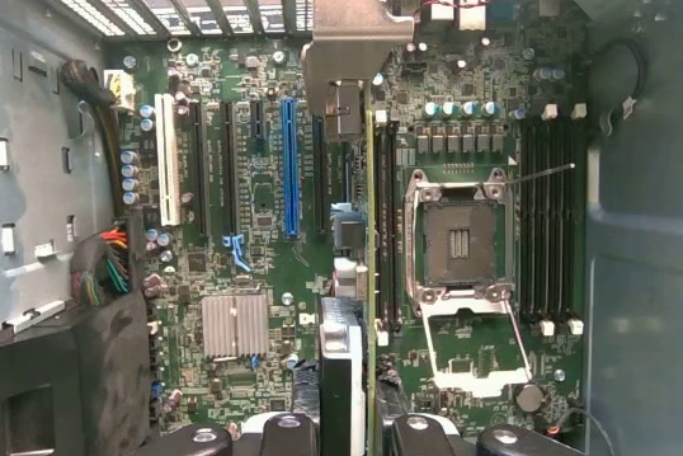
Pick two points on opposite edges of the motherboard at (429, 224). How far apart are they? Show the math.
Physical size: about 30.6 cm
Opposite edges: (146, 252), (583, 210)
Size in pixels = sqrt((583 - 146)^2 + (252 - 210)^2) = 439 px
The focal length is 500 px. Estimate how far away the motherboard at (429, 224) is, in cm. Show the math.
Distance = focal length * physical size / size in pixels = 500 * 30.6 / 439 = 34.9 cm
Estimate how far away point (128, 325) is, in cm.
29.5
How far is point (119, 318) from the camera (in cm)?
28.4
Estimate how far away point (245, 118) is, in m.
0.34
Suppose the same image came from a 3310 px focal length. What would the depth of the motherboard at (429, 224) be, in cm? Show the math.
Distance = focal length * physical size / size in pixels = 3310 * 30.6 / 439 = 230.7 cm
